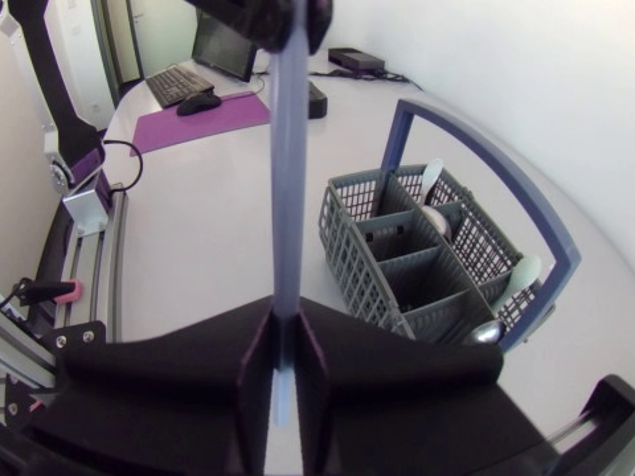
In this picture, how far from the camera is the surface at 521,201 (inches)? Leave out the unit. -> 6.0
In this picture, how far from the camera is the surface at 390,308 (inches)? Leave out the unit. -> 8.7
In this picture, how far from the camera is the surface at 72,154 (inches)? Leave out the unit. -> 11.3
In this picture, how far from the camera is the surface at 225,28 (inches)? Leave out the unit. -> 34.4
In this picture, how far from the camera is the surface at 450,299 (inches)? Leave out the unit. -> 8.8
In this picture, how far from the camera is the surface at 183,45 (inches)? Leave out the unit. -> 129.3
